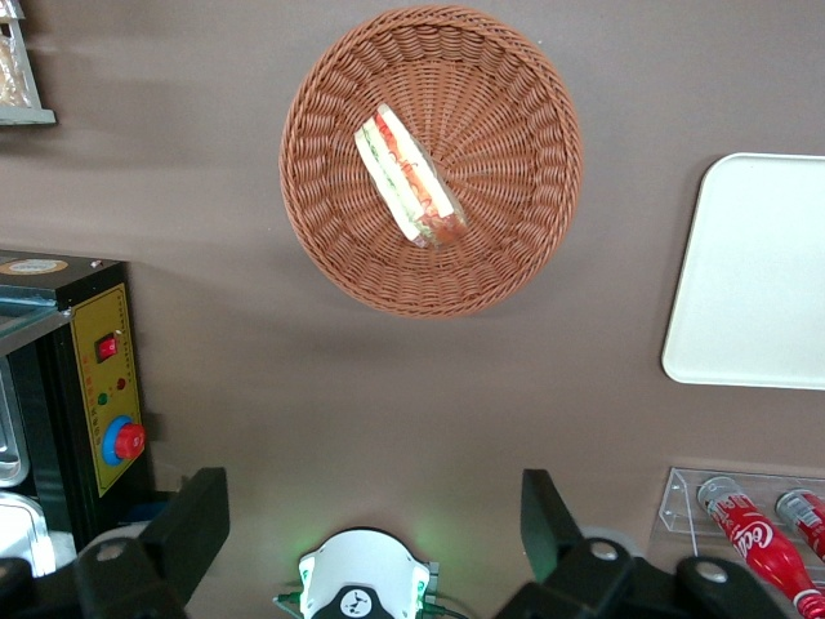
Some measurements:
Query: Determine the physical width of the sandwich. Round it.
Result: 0.05 meters
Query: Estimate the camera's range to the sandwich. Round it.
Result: 0.44 meters
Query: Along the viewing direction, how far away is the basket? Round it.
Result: 0.53 meters
